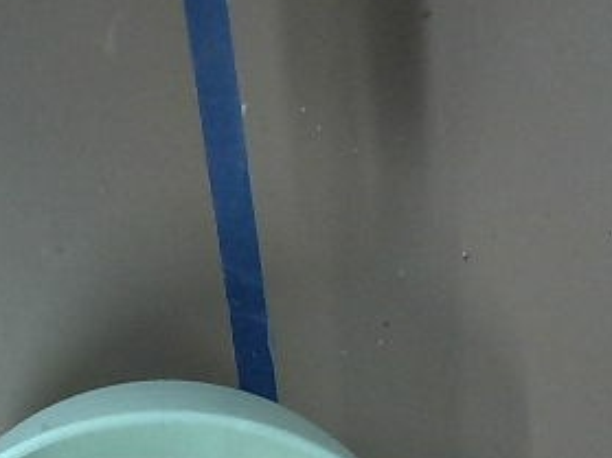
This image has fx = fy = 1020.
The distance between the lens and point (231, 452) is 27 centimeters.
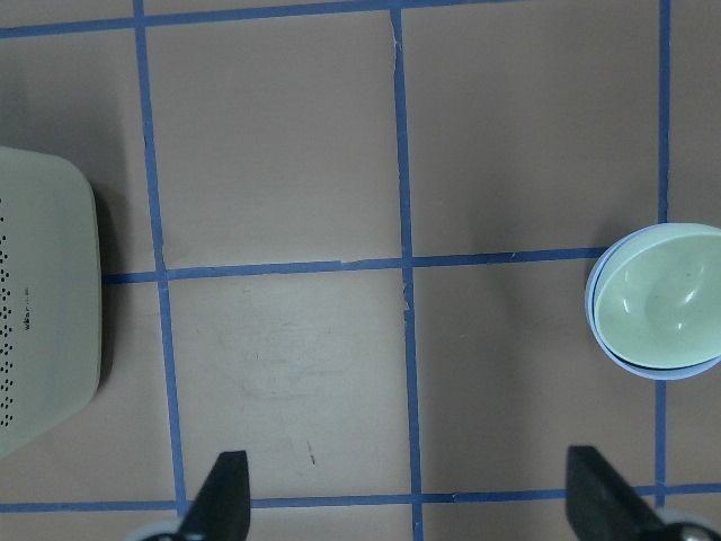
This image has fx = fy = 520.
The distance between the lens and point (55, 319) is 43 centimeters.
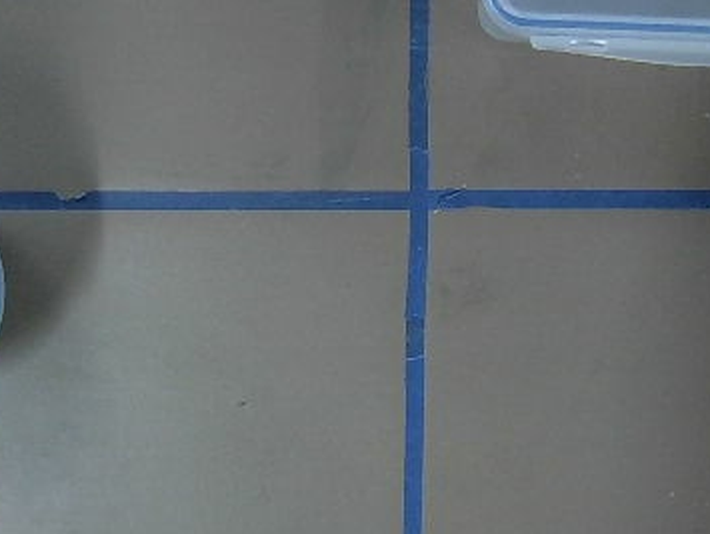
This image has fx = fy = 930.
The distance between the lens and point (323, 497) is 50 centimeters.
